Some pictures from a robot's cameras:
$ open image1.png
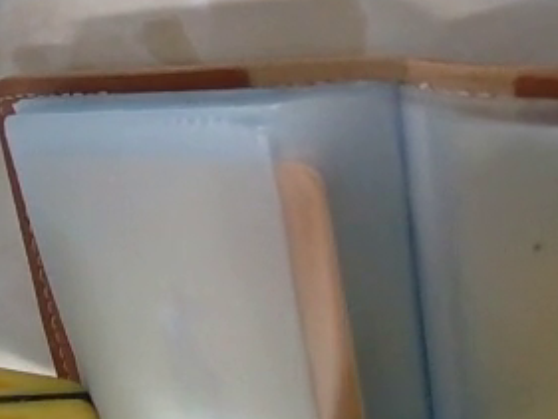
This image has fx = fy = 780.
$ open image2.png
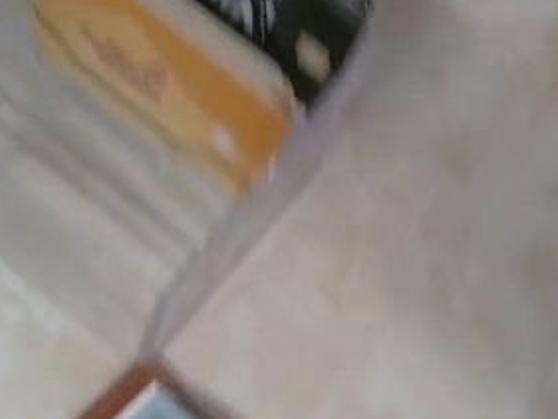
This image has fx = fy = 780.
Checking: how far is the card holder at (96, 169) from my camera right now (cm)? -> 28.1 centimetres
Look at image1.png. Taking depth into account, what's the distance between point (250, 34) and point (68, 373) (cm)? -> 8.6 centimetres
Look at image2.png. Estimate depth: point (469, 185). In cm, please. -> 29.0 centimetres
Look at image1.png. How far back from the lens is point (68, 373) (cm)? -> 15.7 centimetres
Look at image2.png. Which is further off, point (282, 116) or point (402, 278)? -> point (402, 278)
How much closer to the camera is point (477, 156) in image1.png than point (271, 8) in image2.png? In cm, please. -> 15.7 centimetres
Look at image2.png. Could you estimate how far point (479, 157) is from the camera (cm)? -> 29.3 centimetres
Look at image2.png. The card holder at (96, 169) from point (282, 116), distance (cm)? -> 8.8 centimetres
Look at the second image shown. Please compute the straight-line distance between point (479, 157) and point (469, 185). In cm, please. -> 1.2 centimetres
